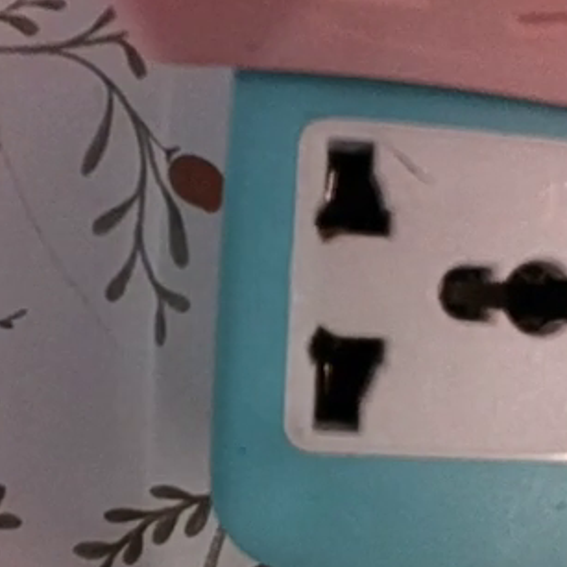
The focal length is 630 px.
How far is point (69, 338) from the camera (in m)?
0.095
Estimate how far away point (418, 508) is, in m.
0.062
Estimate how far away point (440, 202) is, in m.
0.061
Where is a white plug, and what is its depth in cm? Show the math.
Location: (494, 222)
Opposite edges: (442, 457), (460, 130)
Size in the image = √((460 − 442)² + (457 − 130)²) = 327 px
True size ≈ 3.3 cm
Depth = focal length × true size ÷ size in the image = 630 × 3.3 ÷ 327 = 6.4 cm
